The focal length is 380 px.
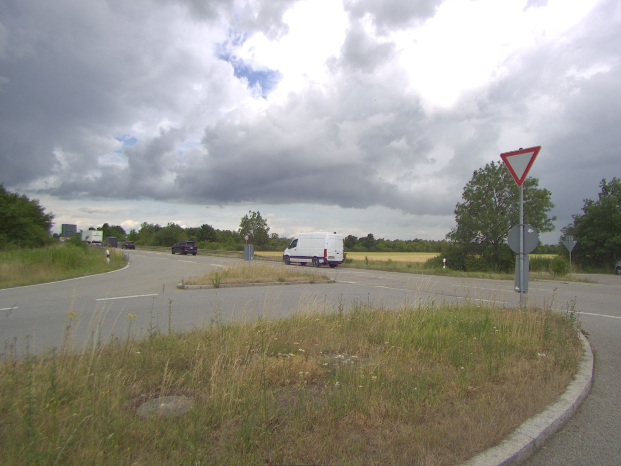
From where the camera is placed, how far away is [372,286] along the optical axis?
41.0 feet

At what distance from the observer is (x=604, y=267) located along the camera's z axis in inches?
1488

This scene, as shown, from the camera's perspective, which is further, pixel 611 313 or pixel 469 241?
pixel 469 241

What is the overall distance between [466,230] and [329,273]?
55.4 ft

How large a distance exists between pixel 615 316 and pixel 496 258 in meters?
23.3

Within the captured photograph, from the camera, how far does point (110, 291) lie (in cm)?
1066

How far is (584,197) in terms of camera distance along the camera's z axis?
134 feet

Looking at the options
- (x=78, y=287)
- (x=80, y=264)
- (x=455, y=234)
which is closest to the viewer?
(x=78, y=287)

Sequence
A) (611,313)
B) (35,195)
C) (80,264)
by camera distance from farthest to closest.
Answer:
(35,195) → (80,264) → (611,313)

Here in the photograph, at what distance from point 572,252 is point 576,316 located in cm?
3859

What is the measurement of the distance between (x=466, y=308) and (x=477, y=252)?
86.2ft

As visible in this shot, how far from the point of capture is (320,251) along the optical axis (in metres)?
28.7

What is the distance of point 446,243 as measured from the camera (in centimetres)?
3303

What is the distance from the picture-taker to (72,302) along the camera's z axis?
28.2 ft

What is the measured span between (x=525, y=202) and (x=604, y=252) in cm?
1604

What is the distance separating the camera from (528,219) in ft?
94.6

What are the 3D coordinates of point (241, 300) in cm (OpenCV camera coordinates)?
(-168, 157, 921)

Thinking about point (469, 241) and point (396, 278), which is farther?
point (469, 241)

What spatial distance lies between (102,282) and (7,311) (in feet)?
17.7

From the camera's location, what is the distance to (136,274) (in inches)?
621

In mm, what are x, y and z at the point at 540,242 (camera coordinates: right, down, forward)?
(17655, 723, 29706)

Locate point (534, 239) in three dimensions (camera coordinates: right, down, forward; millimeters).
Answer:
(16661, 480, 28743)

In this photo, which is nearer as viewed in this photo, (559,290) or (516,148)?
(516,148)
